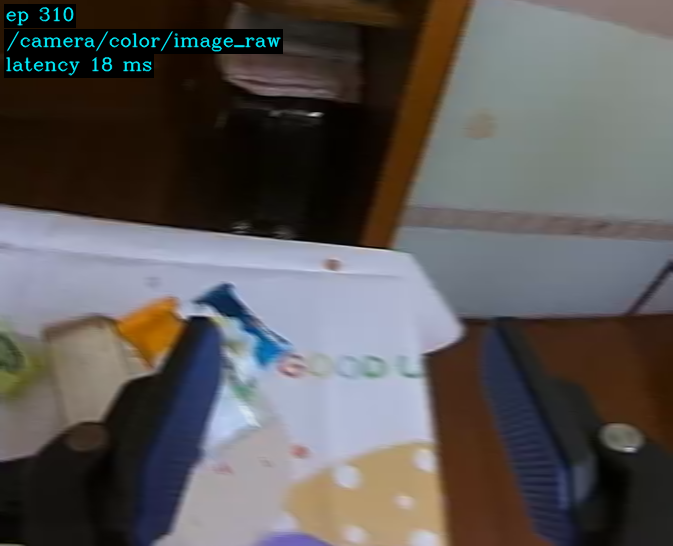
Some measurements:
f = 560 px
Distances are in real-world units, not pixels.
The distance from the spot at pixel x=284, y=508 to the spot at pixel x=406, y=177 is 64.9 cm.
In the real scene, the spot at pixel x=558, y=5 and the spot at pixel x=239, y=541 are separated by 74.1 cm, point to point.
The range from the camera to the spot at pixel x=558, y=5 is 67.0 cm.
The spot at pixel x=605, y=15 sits 67.9 cm from the camera.
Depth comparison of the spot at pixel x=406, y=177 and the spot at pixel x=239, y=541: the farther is the spot at pixel x=406, y=177.
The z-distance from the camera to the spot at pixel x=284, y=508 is 35.2 cm.
